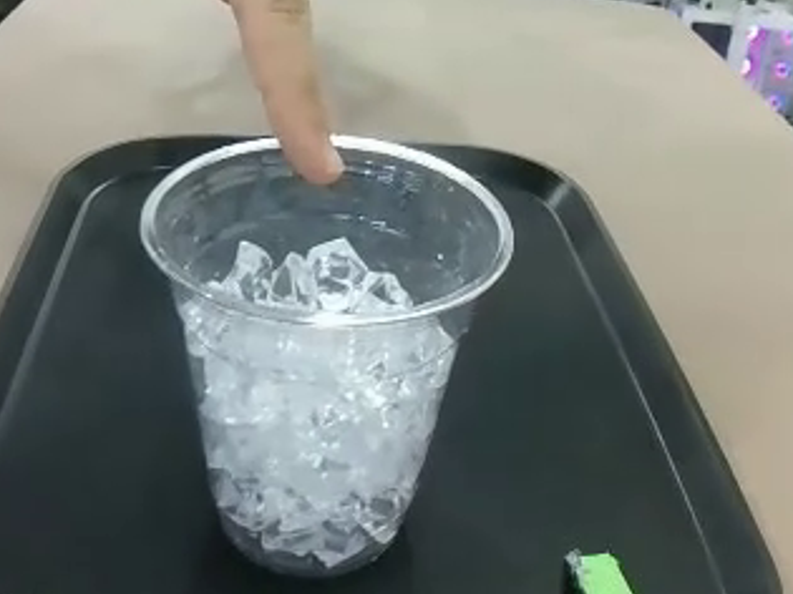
Prompt: Horizontally, relative to the iced cup, is the tray at <64, 481> left or right in the picture?
Response: left

Prompt: To reach the tray at <64, 481> in this image, which way should the iced cup go vertically?
Response: down

